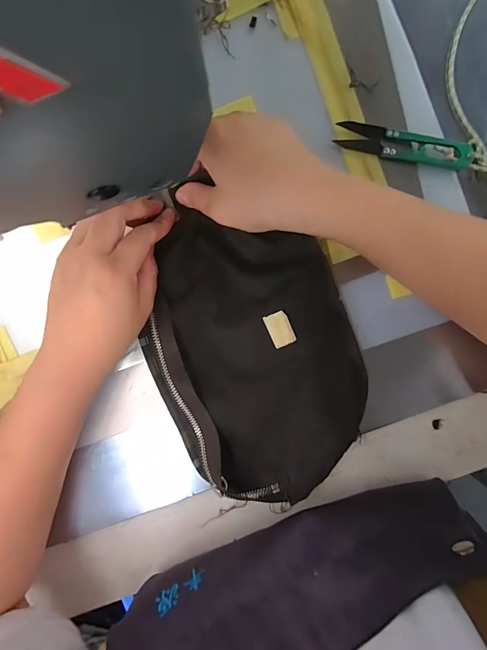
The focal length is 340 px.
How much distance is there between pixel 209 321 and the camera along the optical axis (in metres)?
0.28

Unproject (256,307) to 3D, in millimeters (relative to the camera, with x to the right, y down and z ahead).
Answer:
(11, -14, 274)

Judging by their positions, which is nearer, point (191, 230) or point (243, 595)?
point (243, 595)

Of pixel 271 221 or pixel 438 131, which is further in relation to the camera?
pixel 438 131

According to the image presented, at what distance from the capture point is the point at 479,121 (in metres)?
0.28

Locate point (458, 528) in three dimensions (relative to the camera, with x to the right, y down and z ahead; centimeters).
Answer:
(13.7, 12.9, 21.9)

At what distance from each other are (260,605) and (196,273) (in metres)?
0.23

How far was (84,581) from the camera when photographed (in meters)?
0.31

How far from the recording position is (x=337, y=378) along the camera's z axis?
0.915ft

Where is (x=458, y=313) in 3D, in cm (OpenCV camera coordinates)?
(15.7, -0.8, 25.1)

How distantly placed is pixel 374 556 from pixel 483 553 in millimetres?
61

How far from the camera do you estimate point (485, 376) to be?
0.30m

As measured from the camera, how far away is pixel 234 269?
0.899 feet

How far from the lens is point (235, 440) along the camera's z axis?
28.8 centimetres

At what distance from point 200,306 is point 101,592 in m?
0.27

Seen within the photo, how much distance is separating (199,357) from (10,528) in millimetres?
184

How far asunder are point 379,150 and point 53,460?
13.53 inches

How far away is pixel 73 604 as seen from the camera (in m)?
0.31

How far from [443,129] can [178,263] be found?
237 mm

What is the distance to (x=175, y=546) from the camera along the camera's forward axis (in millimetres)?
310

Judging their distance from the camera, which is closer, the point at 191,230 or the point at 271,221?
the point at 271,221
